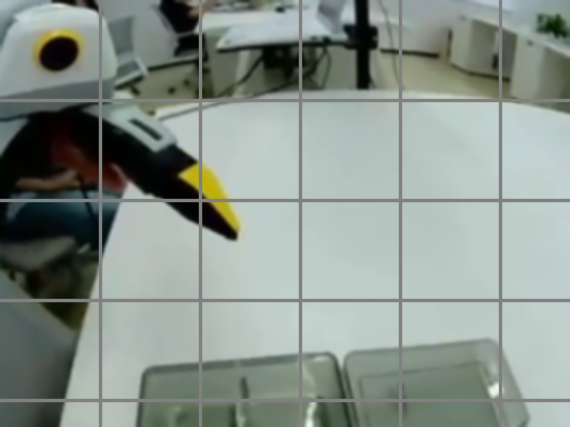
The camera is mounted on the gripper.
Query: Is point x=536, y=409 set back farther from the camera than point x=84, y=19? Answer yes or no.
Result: yes
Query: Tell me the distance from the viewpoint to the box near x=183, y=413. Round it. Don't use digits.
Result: twenty-two centimetres
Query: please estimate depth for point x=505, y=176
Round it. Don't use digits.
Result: forty-eight centimetres
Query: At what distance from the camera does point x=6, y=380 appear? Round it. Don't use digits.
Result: twenty centimetres
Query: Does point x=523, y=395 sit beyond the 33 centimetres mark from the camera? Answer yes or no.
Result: no
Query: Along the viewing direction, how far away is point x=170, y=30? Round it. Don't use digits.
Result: three hundred eighteen centimetres
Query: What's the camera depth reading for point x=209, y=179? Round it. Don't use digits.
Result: twenty-two centimetres
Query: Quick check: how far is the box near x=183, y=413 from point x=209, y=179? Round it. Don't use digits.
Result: fifteen centimetres
